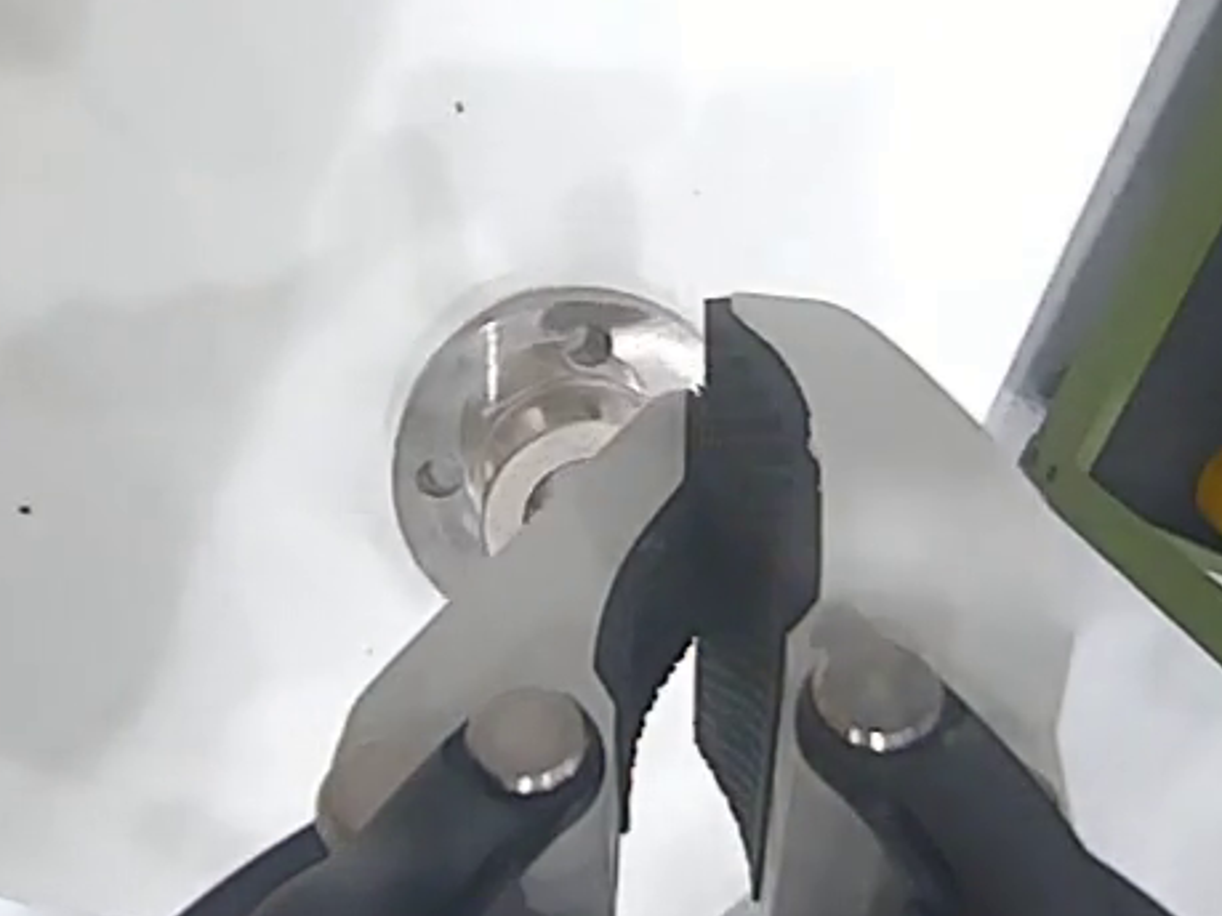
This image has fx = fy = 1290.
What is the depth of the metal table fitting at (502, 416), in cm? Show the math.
Real span ≈ 4.8 cm
Opposite edges: (396, 512), (638, 296)
Apparent span = sqrt((638 - 396)^2 + (512 - 296)^2) = 324 px
Distance from the camera = focal length * real span / apparent span = 1290 * 4.8 / 324 = 19.1 cm
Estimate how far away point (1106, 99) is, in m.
0.193
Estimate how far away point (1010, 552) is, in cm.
9.5
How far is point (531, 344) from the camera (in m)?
0.187
